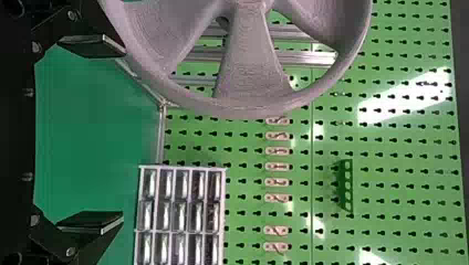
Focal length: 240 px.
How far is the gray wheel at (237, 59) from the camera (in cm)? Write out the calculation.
Physical size: about 22.4 cm
Opposite edges: (126, 59), (352, 59)
Apparent size = 352 - 126 = 226 px
Distance = focal length * physical size / apparent size = 240 * 22.4 / 226 = 23.8 cm
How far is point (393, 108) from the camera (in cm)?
80.1
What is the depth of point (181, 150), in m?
0.777
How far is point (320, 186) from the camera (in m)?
0.769
